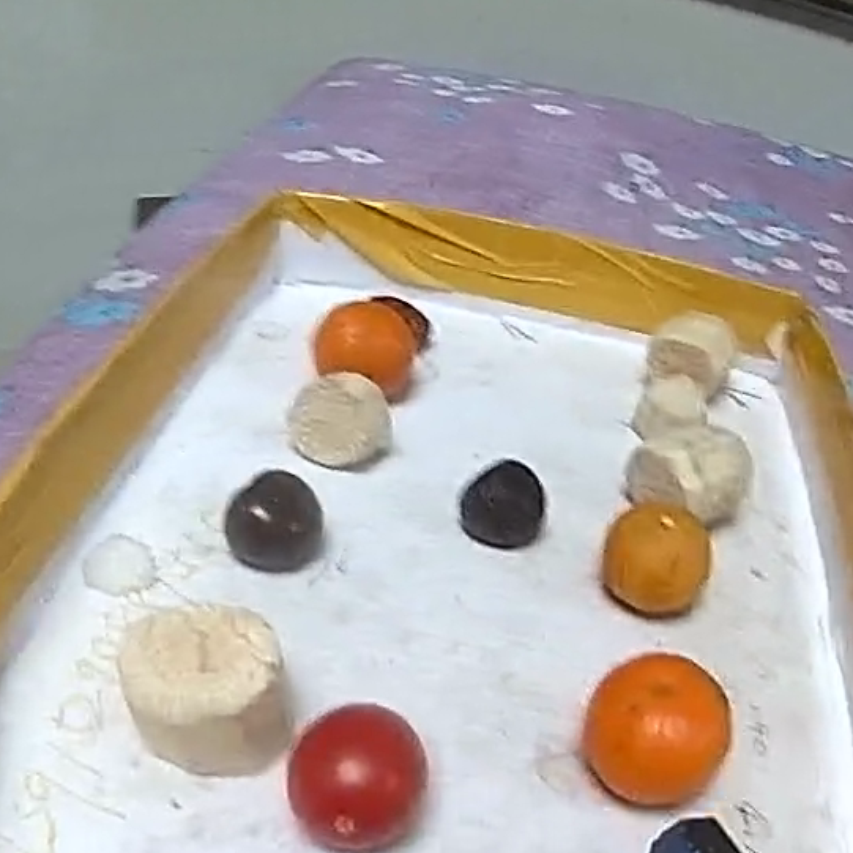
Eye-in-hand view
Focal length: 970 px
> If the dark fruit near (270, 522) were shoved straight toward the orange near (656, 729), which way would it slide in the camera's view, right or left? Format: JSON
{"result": "right"}
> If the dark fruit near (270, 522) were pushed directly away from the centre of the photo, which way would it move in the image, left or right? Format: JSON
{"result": "left"}
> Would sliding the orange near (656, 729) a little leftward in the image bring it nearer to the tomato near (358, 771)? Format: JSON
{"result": "yes"}
